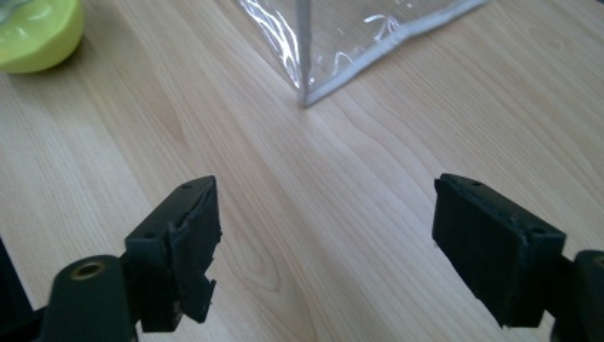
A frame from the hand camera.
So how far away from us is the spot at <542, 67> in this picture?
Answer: 25.3 cm.
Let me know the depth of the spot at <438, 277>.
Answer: 19.5 cm.
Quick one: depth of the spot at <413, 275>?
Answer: 19.5 cm.
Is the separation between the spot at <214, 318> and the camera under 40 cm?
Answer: Yes.
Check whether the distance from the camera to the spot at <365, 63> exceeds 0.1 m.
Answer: Yes.
